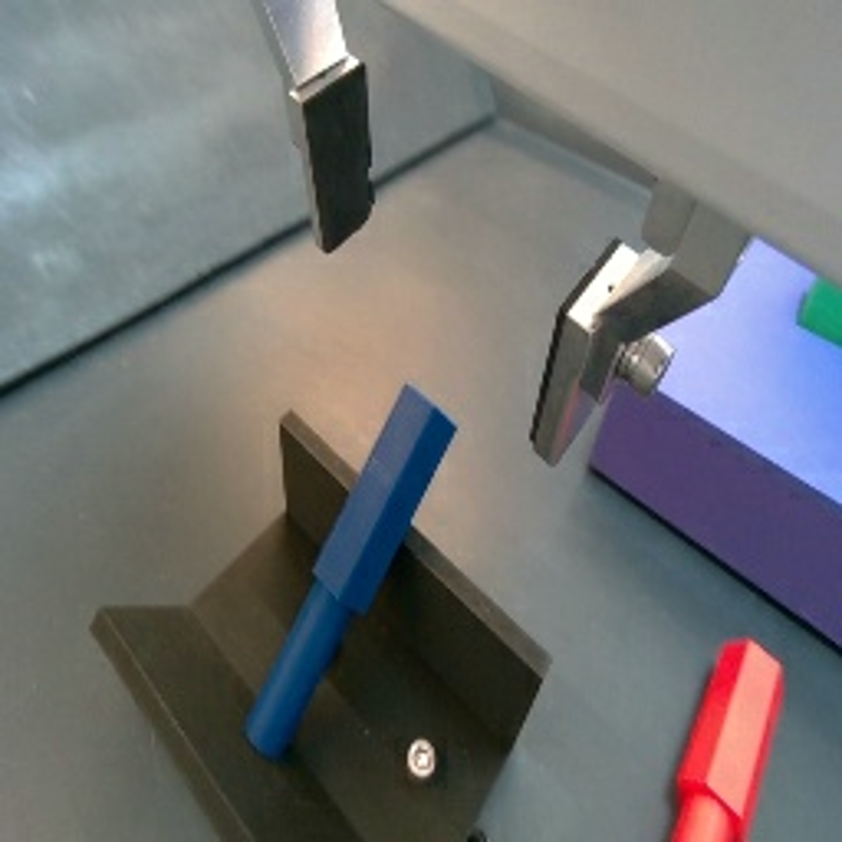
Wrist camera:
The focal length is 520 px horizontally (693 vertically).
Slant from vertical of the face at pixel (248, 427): 90°
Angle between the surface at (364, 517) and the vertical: 51°
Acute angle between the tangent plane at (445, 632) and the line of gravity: 2°
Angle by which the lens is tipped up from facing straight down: 46°
